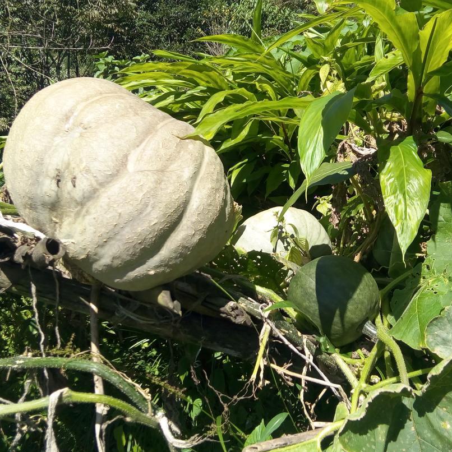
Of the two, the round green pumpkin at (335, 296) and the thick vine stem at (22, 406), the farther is the round green pumpkin.
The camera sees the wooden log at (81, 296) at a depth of 99.5 cm.
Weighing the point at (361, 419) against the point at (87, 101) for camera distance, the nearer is the point at (361, 419).
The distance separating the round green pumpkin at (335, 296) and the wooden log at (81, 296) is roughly 40.2 cm.
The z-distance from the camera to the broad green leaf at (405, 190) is 86.8 cm.
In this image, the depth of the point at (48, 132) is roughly 91.0 cm.
